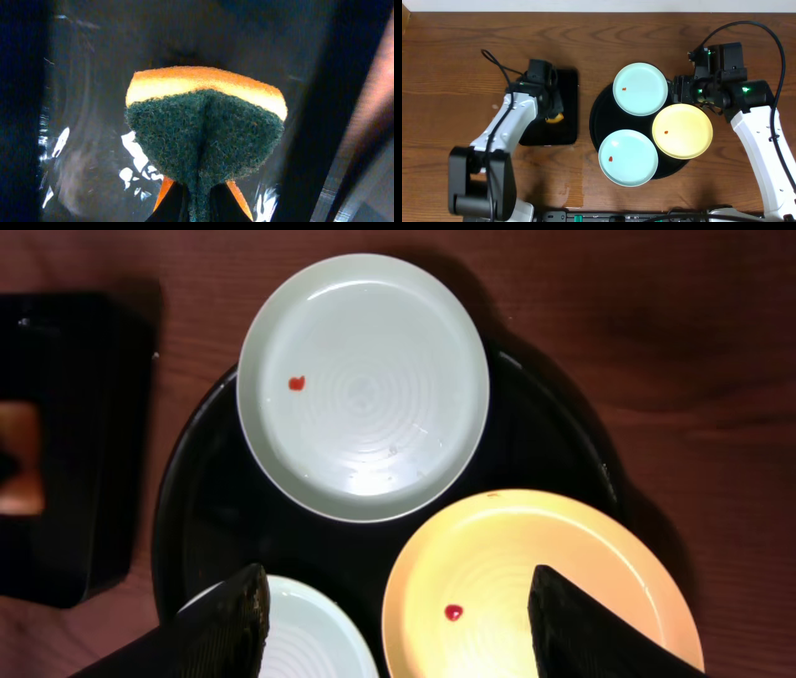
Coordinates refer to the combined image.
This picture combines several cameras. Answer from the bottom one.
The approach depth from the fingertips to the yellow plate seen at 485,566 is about 149 millimetres.
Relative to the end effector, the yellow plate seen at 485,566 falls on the right.
